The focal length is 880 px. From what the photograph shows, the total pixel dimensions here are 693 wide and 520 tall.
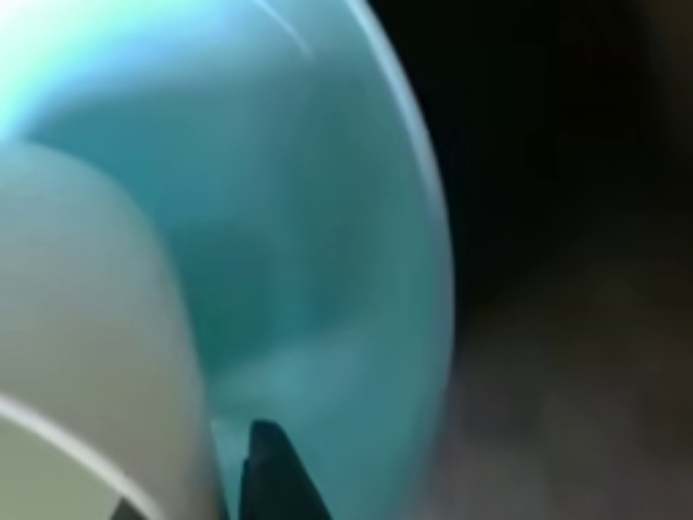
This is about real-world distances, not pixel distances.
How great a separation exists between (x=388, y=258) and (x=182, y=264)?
3.6cm

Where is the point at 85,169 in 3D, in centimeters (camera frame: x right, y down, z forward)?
(-4.3, -1.5, 13.9)

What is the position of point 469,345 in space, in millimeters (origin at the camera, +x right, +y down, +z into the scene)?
(19, 13, 146)

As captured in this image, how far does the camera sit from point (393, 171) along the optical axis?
0.128 m

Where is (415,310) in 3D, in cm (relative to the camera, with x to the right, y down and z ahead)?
(0.9, 0.7, 12.5)

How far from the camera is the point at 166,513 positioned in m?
0.072

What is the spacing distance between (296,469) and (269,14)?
0.242 feet

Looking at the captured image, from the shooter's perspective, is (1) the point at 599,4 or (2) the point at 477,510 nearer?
(1) the point at 599,4

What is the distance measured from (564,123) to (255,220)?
0.049 m

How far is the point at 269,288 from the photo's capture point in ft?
0.471

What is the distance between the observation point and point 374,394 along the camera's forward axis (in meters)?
0.131

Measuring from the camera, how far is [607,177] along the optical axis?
0.442ft

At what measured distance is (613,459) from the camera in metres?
0.145

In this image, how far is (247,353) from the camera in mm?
147

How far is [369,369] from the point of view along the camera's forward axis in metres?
0.134

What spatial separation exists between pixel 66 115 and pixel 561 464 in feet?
0.321

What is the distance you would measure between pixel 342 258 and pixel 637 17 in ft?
0.177

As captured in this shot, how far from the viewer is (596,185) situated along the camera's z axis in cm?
13.5

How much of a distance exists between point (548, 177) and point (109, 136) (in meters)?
0.070
